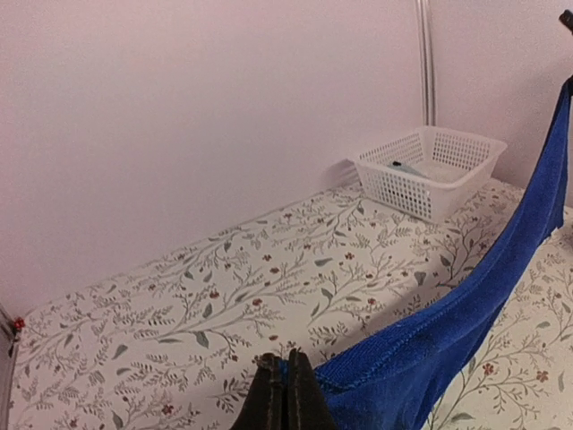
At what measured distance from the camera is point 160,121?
19.54 inches

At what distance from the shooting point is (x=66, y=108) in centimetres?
40.3

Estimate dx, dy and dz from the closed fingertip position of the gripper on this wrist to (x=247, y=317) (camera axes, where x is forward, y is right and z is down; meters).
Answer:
(0.316, -0.051, 0.098)

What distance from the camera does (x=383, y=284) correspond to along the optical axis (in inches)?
16.75

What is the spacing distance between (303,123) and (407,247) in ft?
1.113

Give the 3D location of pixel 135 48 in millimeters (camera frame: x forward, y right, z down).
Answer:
(428, -252, -275)

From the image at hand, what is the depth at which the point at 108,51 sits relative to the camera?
16.00 inches

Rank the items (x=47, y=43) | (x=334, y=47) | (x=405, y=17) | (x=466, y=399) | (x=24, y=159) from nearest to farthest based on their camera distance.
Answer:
(x=466, y=399)
(x=47, y=43)
(x=24, y=159)
(x=334, y=47)
(x=405, y=17)

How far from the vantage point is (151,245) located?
563 mm

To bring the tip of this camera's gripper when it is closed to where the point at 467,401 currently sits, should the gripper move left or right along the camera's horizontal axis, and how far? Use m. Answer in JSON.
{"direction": "right", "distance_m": 0.194}

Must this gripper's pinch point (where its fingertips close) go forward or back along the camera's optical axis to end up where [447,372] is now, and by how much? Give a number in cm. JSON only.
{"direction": "forward", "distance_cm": 17.4}

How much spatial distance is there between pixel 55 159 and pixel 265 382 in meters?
0.536

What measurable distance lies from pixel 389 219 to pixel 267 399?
0.558 metres

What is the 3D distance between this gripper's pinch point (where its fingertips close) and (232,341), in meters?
0.313

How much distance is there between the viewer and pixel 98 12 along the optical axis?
37.1 cm

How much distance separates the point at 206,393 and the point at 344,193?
523 mm

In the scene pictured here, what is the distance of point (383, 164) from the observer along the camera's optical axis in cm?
69.2

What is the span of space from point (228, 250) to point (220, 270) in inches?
2.32

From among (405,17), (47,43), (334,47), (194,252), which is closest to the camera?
(47,43)

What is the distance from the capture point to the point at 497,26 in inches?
20.82

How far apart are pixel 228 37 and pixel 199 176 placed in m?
0.273

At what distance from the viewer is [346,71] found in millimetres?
650

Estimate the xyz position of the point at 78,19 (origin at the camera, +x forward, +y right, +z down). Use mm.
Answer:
(357, -340, -316)

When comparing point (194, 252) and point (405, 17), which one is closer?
point (194, 252)

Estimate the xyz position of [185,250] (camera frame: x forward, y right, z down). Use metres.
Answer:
(0.588, -0.196, 0.080)

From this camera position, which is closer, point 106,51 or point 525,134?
point 106,51

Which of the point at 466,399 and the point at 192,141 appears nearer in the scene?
the point at 466,399
